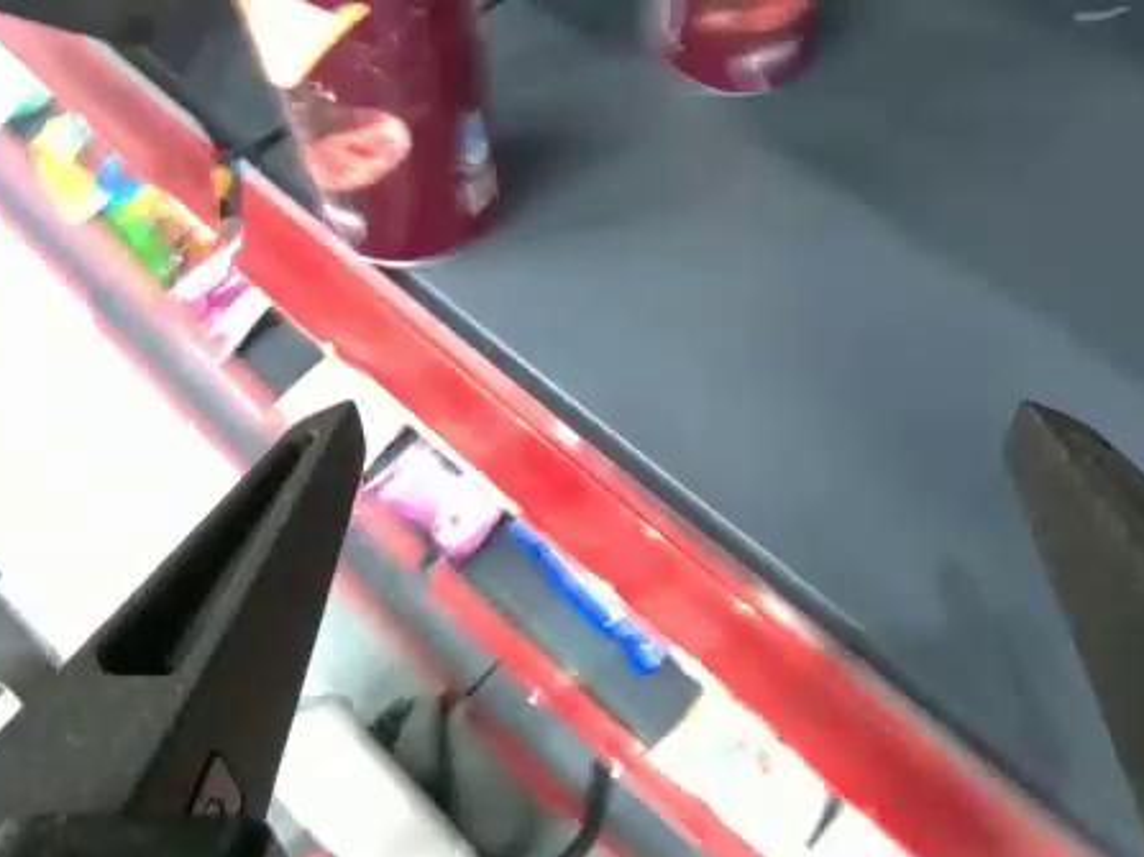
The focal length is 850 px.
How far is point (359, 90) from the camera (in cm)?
22.5
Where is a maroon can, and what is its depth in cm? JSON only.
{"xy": [735, 42], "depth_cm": 32.4}
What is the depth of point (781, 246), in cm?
30.7
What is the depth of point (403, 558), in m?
0.71
